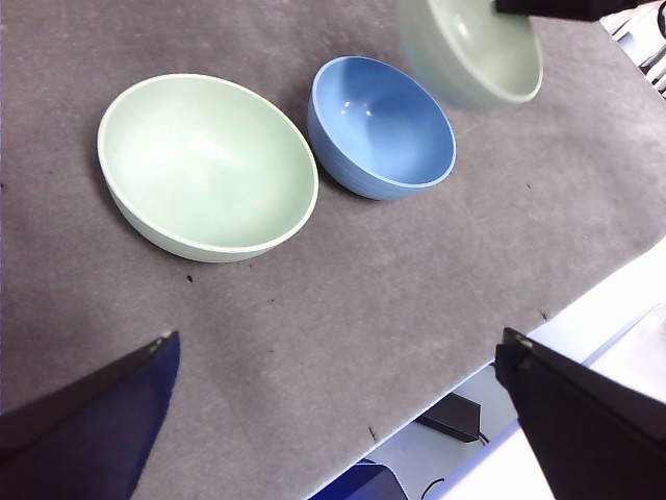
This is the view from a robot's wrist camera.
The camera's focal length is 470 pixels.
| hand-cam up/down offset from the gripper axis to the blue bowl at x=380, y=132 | 1.8 centimetres up |
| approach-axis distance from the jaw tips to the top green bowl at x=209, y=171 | 24.9 centimetres |
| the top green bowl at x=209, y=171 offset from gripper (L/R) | 10.0 centimetres left |
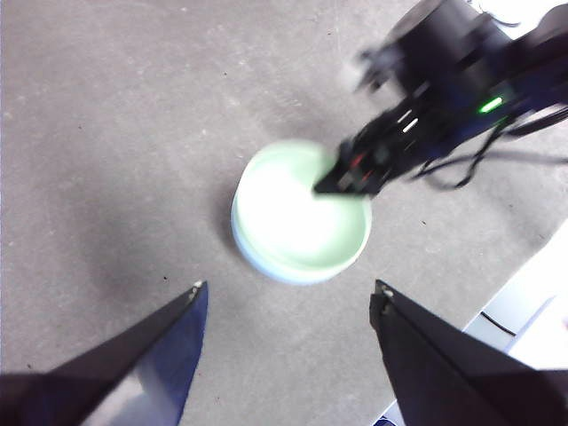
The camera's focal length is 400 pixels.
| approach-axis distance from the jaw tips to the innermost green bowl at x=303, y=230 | 27.2 centimetres |
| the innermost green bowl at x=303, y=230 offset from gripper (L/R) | 1.2 centimetres right |
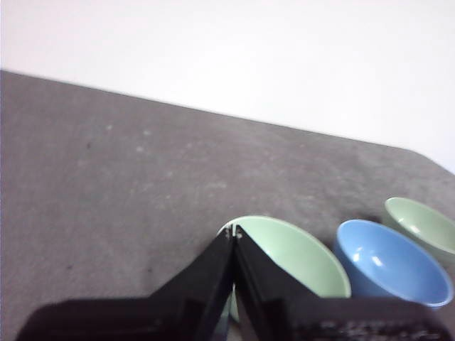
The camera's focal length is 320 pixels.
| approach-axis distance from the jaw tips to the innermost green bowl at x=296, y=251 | 21.4 centimetres |
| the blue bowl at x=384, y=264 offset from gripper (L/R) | 20.8 centimetres right |
